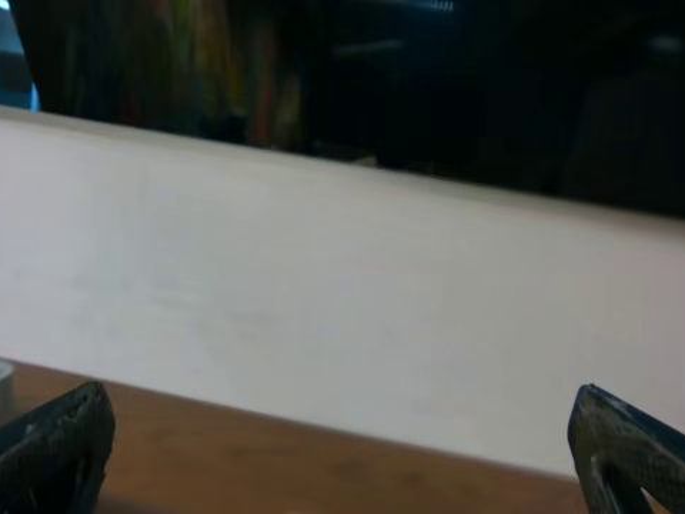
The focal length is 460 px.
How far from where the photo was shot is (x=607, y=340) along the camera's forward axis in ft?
2.075

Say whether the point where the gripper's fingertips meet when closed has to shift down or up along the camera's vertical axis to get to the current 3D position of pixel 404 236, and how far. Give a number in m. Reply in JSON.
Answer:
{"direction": "up", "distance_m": 0.063}

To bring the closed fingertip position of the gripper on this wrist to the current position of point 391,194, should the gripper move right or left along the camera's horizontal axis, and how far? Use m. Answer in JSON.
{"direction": "right", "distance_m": 0.068}

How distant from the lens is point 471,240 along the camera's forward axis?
0.625m

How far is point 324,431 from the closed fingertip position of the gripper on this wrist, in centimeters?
61.0

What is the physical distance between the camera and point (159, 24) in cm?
63.5

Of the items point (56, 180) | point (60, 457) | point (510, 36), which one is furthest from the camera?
point (56, 180)

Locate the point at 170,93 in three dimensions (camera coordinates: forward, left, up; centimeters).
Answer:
(65.0, 24.4, 23.2)

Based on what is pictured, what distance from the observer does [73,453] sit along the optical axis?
0.081 metres

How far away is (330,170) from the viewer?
62.6 centimetres

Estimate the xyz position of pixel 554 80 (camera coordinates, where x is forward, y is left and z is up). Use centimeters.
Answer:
(60.9, -27.9, 23.2)

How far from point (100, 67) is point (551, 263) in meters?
0.687

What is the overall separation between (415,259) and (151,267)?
14.75 inches

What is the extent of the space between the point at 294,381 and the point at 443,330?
22.4 cm

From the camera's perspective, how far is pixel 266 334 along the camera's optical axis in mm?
663

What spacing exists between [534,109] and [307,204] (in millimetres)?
329

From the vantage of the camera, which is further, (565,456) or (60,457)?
(565,456)

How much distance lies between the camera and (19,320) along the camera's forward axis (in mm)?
687

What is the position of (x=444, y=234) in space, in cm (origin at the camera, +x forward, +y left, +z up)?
(62.7, -13.7, 3.0)

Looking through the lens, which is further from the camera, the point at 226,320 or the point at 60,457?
the point at 226,320

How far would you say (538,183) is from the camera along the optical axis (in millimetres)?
631

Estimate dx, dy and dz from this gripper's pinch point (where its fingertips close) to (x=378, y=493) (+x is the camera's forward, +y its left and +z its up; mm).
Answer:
(458, -45, -248)

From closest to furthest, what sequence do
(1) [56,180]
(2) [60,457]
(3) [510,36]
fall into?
1. (2) [60,457]
2. (3) [510,36]
3. (1) [56,180]

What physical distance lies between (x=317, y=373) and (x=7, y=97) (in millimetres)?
611

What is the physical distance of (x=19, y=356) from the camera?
0.695 meters

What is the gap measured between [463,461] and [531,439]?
0.104 metres

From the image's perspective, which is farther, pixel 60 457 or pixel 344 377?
pixel 344 377
